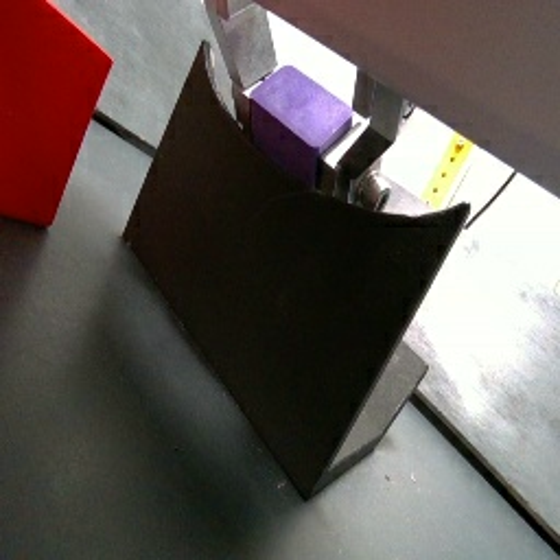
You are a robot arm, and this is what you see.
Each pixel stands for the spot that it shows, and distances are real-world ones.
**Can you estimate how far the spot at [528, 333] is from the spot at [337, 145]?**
31.9 centimetres

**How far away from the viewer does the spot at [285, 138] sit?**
11.8 centimetres

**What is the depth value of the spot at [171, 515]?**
6.7 centimetres

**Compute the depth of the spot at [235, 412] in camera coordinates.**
10.9 centimetres

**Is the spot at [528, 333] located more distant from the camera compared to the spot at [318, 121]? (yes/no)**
yes

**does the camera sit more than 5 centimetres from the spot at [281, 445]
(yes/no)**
yes

